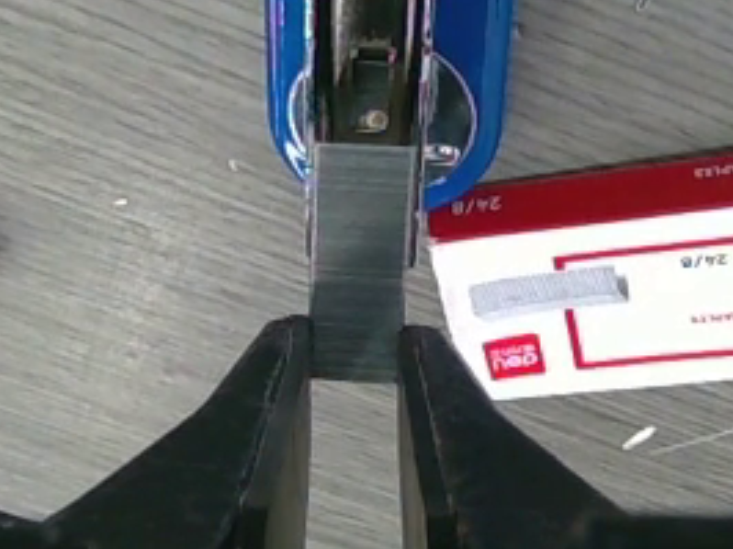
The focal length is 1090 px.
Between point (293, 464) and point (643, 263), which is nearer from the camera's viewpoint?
point (293, 464)

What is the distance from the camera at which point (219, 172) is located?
0.186 meters

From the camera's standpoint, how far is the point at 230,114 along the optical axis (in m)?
0.178

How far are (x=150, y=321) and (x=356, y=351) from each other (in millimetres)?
78

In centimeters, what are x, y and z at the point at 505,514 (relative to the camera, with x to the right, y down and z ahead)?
(1.0, 1.8, 8.2)

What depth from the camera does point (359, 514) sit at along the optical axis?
0.808 ft

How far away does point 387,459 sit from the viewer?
0.233 metres

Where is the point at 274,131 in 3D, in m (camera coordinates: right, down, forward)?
(-0.014, -0.022, 0.163)

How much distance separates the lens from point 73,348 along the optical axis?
0.724 ft

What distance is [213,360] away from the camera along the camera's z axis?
0.716 ft

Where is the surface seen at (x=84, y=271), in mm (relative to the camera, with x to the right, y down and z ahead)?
(-53, -1, 206)

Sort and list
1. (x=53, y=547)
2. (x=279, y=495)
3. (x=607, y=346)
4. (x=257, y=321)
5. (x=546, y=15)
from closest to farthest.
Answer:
(x=53, y=547) → (x=279, y=495) → (x=546, y=15) → (x=607, y=346) → (x=257, y=321)

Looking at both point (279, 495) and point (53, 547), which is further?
point (279, 495)

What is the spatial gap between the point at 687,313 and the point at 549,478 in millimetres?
98

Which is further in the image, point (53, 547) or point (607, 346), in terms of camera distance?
point (607, 346)

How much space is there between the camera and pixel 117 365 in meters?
0.222

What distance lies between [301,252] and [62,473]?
9.3 cm

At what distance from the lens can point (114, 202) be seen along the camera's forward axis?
0.635ft

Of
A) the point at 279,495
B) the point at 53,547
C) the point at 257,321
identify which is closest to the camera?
the point at 53,547

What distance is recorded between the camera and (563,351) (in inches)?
7.48

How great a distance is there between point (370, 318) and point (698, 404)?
9.4 cm

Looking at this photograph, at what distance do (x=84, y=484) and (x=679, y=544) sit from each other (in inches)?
9.16

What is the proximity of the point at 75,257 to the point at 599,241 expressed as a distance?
0.097 m
